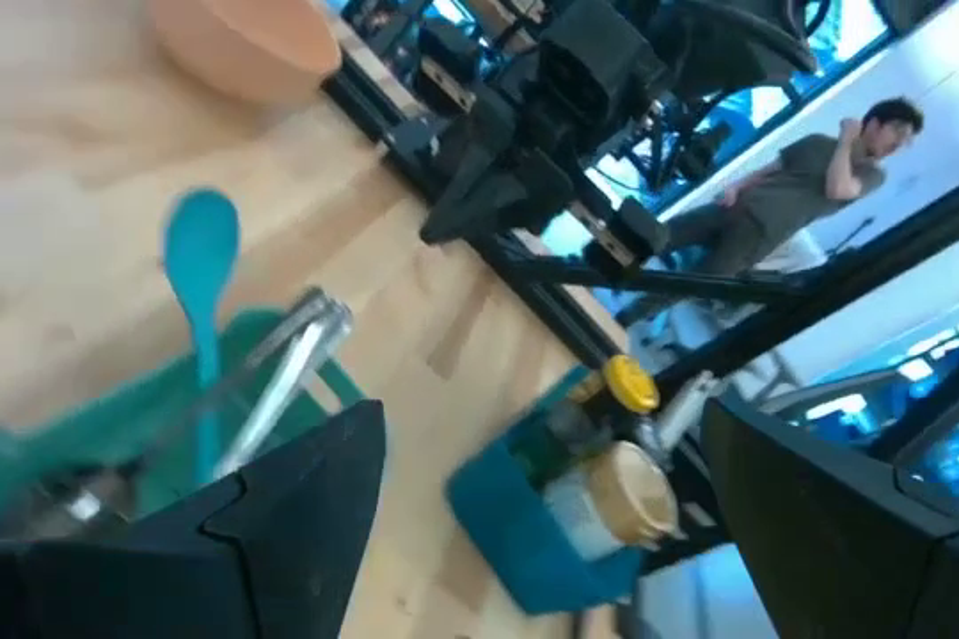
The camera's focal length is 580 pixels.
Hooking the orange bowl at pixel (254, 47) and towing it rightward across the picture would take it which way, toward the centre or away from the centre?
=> Toward the centre
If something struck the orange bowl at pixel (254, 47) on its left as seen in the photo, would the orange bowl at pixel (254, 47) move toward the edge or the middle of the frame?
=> The middle
